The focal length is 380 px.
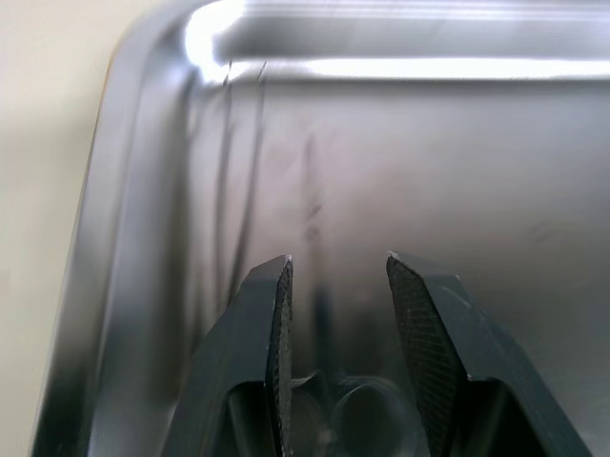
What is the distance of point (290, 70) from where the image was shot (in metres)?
0.156

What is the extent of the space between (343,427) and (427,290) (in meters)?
0.050

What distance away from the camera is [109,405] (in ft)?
0.285

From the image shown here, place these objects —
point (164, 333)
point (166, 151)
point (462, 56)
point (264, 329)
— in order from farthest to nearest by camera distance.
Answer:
point (462, 56) > point (166, 151) > point (164, 333) > point (264, 329)

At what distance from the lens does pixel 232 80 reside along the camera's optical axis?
6.02 inches

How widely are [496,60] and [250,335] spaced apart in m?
0.163

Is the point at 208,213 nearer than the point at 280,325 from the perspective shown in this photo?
No

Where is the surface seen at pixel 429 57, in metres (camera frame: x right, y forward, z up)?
(0.052, 0.158, 0.072)

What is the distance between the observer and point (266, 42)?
14.6cm

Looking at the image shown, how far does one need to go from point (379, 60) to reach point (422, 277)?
114 mm

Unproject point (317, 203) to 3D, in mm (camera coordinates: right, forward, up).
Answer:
(4, 135, 9)

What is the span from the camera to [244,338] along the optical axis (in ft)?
0.211

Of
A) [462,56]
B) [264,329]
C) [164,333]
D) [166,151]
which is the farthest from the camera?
[462,56]

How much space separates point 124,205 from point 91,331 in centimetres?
3.8

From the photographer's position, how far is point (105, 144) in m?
0.114

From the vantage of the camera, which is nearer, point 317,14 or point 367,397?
point 367,397

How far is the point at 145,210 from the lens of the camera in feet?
0.379

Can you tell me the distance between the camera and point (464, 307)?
0.068 m

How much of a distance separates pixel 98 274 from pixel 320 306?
0.063 m

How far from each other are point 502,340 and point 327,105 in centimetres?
11.9

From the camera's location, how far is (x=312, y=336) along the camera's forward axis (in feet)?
0.364

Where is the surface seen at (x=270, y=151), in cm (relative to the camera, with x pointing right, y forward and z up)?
(-1.4, 14.4, 2.9)

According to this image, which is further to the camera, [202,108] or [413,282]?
[202,108]
